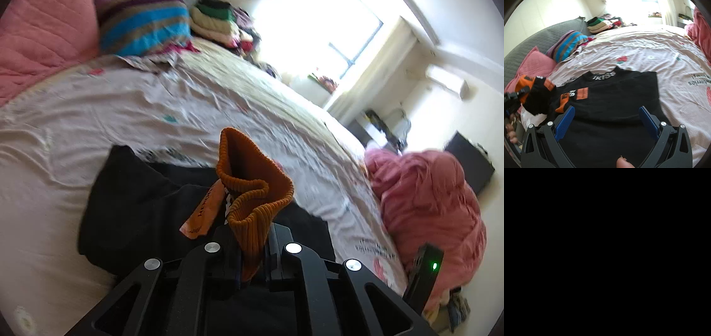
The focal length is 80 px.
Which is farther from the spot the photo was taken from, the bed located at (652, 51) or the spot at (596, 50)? the spot at (596, 50)
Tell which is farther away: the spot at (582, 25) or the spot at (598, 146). the spot at (582, 25)
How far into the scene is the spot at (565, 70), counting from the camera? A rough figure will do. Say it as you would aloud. five hundred eleven millimetres
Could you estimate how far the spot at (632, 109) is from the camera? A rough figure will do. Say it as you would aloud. one hundred eighty-two millimetres
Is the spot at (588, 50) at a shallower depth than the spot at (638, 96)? nope
